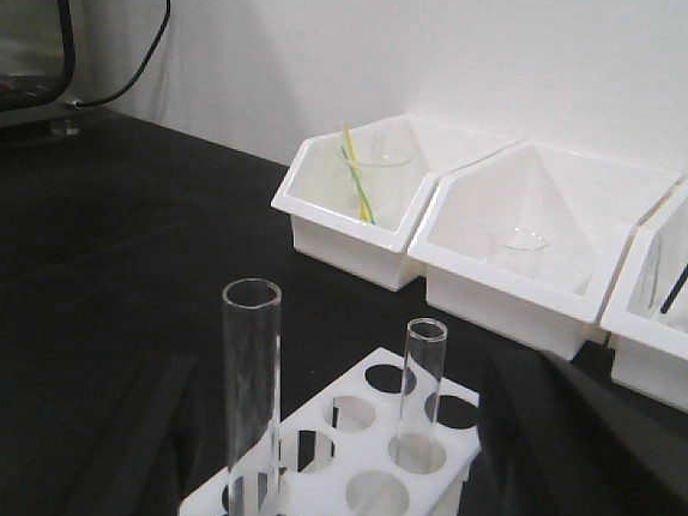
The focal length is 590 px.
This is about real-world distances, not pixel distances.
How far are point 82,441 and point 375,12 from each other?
71.6 centimetres

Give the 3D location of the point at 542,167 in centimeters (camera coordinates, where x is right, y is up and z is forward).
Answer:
(21.5, 9.8, 63.9)

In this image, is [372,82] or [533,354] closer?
[533,354]

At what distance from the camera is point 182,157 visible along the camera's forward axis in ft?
2.934

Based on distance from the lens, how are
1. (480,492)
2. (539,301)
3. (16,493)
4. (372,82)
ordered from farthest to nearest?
(372,82) > (539,301) > (480,492) > (16,493)

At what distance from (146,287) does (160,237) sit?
110mm

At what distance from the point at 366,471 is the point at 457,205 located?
1.110ft

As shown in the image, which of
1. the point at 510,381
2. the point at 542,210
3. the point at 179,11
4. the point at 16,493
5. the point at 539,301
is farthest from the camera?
the point at 179,11

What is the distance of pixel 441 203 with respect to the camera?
0.511m

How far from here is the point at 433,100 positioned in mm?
708

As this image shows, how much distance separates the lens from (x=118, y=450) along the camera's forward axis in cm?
8.2

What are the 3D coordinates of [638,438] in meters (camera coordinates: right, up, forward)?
(0.039, -0.024, 0.079)

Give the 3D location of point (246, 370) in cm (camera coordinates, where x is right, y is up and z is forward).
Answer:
(-3.1, -3.5, 18.7)

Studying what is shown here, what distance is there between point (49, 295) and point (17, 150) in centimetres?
46.8

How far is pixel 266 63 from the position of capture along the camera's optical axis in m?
0.851

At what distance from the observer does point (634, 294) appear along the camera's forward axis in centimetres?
43.2

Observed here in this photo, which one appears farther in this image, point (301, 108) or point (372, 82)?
point (301, 108)

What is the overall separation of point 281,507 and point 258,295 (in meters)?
0.079

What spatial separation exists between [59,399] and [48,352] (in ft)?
0.194

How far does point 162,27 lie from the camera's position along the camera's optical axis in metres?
0.936

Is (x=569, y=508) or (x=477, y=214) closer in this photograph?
(x=569, y=508)

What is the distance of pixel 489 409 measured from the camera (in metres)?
0.106

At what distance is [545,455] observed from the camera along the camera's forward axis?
8.4 cm
